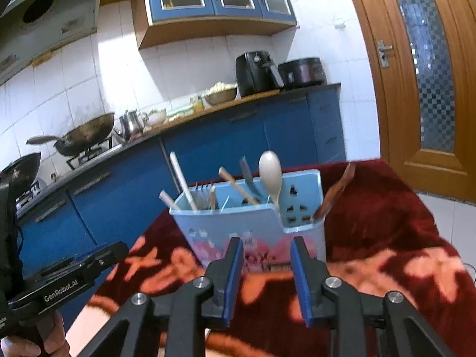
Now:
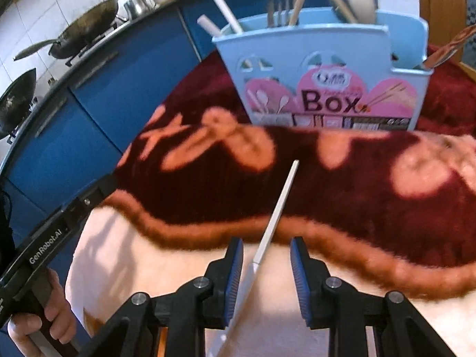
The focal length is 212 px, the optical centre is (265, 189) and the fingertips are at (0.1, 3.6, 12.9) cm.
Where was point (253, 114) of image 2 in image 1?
[202, 261]
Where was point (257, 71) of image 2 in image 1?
[198, 236]
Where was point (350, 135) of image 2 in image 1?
[266, 277]
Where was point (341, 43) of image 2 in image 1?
[245, 221]
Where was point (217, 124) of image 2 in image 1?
[180, 264]
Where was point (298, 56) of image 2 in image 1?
[220, 229]
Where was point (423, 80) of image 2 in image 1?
[316, 230]
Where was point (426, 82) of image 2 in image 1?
[322, 229]
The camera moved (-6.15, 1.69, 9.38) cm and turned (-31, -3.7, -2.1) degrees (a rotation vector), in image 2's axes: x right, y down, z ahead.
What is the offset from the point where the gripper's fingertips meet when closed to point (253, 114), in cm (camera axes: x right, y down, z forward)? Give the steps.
In image 1: (202, 261)
Lens distortion: too large to triangulate
Depth ≈ 21.6 cm
Right of the camera ≈ -1.3 cm
Down from the camera ≈ -8.0 cm
From the fingertips = (right, down, depth) - fingertips = (-1.3, -8.0, 21.6) - (0.1, 3.6, 12.9) = (-1.4, -11.6, 8.7) cm
If I closed now, would that point be between the fingertips? no
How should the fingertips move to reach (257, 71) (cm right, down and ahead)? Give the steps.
In image 1: (198, 236)
Lens distortion: too large to triangulate
Depth ≈ 16.3 cm
Right of the camera ≈ -0.7 cm
Down from the camera ≈ -10.2 cm
From the fingertips = (right, down, depth) - fingertips = (-0.7, -10.2, 16.3) - (0.1, 3.6, 12.9) = (-0.8, -13.8, 3.4) cm
If I closed now, would that point be between the fingertips? no
